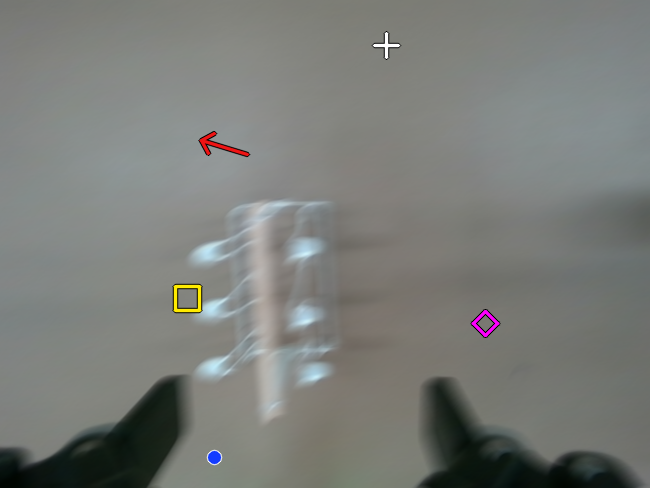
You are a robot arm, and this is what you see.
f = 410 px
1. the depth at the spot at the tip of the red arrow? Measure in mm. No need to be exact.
About 602 mm.
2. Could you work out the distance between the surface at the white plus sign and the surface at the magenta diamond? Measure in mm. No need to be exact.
Close to 433 mm.
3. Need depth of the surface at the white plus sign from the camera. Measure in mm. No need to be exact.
About 571 mm.
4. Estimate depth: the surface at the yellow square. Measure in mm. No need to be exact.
I'd say 640 mm.
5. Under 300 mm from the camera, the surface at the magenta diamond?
Nope
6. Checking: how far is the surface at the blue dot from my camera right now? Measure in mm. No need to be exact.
Depth: 681 mm.
